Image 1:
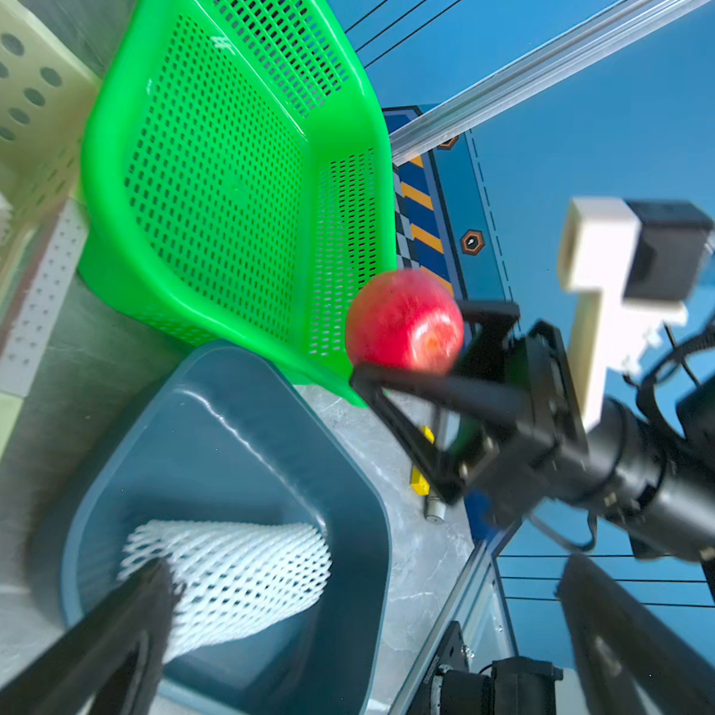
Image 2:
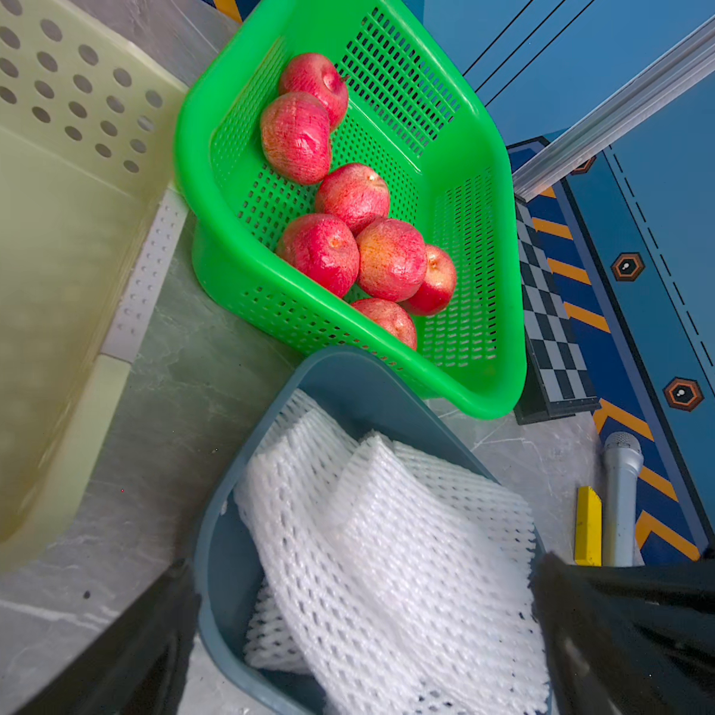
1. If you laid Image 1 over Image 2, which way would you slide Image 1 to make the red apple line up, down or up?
up
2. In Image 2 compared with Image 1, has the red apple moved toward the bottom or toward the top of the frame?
toward the top
